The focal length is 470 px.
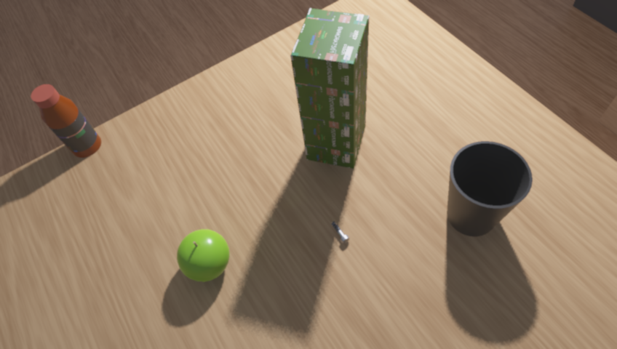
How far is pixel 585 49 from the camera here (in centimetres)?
187.6

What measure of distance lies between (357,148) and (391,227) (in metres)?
0.119

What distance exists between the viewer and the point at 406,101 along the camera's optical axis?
70.1cm

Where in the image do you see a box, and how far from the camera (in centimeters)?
(332, 84), 51.2 centimeters

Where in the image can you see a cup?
(485, 185)

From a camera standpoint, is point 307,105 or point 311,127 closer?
point 307,105

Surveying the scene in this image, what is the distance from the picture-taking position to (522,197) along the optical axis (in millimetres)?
493

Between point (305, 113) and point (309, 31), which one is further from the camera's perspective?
point (305, 113)

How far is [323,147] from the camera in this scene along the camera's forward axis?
623 mm

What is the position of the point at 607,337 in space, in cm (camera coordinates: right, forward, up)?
(32.3, 50.8, -17.7)

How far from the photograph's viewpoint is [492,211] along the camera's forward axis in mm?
497

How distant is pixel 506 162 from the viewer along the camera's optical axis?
54.0 centimetres

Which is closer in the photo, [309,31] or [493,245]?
[309,31]

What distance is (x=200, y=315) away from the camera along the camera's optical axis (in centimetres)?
55.8

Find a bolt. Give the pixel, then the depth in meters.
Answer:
(340, 233), 0.589 meters

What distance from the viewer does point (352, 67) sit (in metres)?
0.482

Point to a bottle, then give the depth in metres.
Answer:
(66, 121), 0.633 metres

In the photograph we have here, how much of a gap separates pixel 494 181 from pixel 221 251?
1.110 feet

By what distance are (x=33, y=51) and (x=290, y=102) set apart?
1.937 metres

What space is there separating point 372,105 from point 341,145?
0.128m

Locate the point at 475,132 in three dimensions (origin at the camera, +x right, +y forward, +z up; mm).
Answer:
(235, 662, 59)
